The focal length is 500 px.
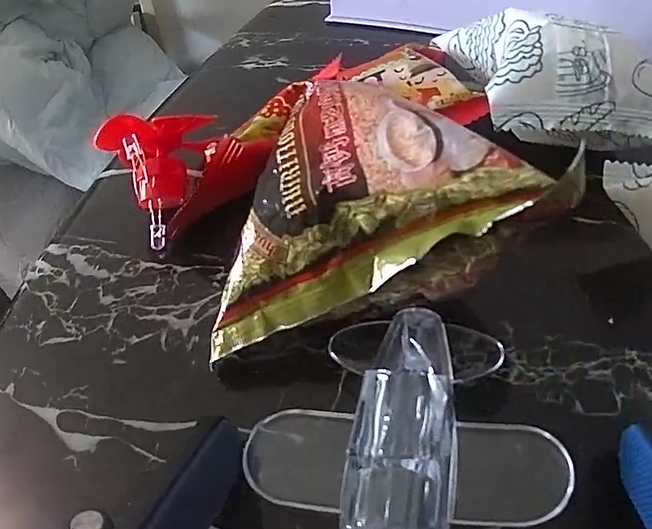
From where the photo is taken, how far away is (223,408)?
13.1 cm

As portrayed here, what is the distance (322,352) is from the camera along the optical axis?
5.43 inches

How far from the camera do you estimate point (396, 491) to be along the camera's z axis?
3.73 inches

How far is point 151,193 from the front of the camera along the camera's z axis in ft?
0.552

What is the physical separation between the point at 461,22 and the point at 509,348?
0.655 ft

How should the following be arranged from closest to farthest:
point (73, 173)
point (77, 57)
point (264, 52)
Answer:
point (264, 52), point (73, 173), point (77, 57)

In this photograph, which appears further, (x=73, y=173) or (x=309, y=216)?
(x=73, y=173)

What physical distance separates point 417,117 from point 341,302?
0.156 ft

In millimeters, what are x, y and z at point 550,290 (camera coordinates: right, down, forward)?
(68, 8, 140)

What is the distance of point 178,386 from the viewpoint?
0.137m

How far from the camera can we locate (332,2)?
0.274 meters

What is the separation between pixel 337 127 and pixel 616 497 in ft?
0.379

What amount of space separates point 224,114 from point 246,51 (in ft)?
0.225

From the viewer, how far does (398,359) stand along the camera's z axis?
0.110 meters

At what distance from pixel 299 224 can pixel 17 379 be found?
119mm

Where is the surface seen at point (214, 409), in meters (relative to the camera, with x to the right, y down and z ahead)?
(-0.032, 0.039, 0.131)

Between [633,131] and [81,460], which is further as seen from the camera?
[633,131]

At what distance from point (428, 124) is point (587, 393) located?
0.082 m

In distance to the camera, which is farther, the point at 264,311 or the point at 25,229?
the point at 25,229

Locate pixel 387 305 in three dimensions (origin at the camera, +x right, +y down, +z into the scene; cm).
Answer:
(1.5, 1.0, 12.3)

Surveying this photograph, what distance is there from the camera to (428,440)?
9.9 cm

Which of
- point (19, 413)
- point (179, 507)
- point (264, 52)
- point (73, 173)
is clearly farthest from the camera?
point (73, 173)

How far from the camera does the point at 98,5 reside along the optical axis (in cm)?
66.2
